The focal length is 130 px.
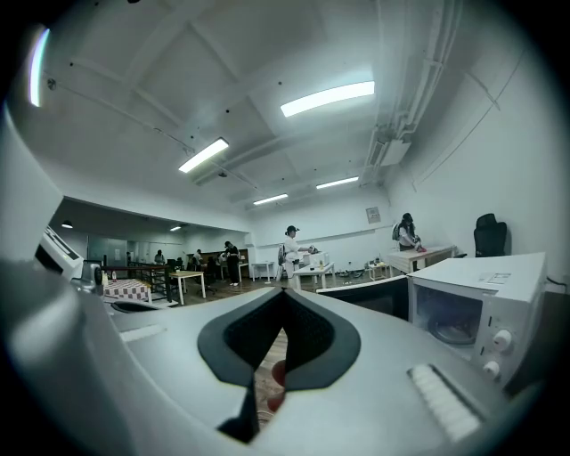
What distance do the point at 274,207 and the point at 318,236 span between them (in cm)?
219.1

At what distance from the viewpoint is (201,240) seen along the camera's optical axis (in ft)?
19.536

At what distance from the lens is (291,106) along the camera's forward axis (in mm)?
1354

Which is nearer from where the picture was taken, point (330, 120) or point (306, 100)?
point (306, 100)

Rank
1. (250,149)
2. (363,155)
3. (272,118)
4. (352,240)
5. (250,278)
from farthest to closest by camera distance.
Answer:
(250,278)
(352,240)
(363,155)
(250,149)
(272,118)

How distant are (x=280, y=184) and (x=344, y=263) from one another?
3.534 meters

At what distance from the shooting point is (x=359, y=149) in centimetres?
299.6

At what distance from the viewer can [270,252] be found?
221.59 inches

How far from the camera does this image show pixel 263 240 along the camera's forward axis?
5.743m

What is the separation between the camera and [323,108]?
78.53 inches

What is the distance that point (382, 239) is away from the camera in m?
4.096

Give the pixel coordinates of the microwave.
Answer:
[481,304]

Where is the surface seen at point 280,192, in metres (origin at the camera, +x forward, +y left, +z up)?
(4.749, 0.195, 1.061)

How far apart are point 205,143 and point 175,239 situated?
5332mm

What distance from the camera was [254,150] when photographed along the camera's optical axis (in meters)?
2.818

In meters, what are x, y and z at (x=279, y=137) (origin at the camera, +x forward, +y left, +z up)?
(2.593, 0.134, 1.805)

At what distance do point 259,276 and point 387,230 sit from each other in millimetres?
5363

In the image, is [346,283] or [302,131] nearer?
[302,131]
